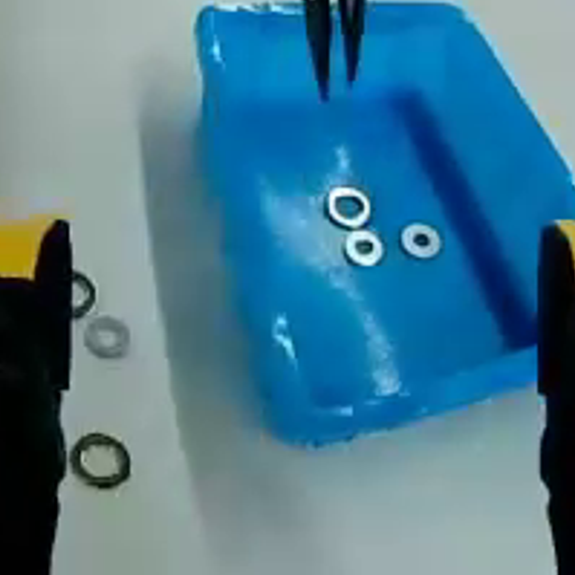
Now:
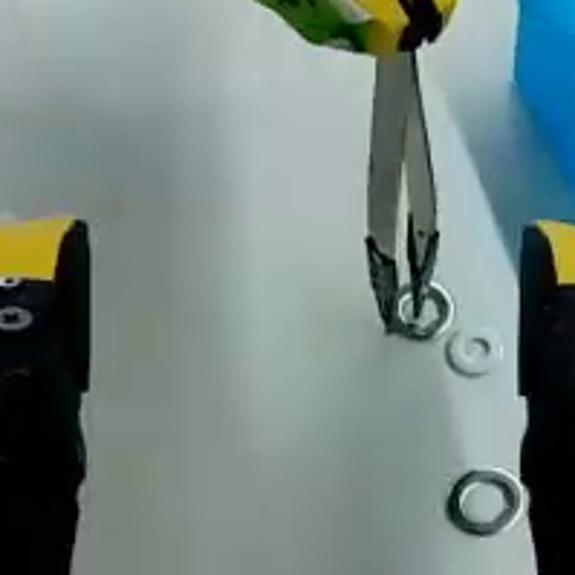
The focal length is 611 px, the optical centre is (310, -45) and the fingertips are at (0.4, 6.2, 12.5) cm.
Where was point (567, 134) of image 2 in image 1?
[221, 176]
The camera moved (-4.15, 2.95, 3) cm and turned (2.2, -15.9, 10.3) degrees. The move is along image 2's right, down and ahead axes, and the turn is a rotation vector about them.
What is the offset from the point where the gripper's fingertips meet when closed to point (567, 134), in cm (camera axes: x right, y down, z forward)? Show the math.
Match in image 1: (221, 176)
Lens distortion: too large to triangulate
Estimated depth ≈ 17.9 cm
Right of the camera ≈ 8.3 cm
Down from the camera ≈ 5.8 cm
Offset = (right, down, depth) - fingertips = (8.3, 5.8, 17.9) - (0.4, 6.2, 12.5) = (7.9, -0.4, 5.4) cm
Would the fingertips close on that exact spot? no
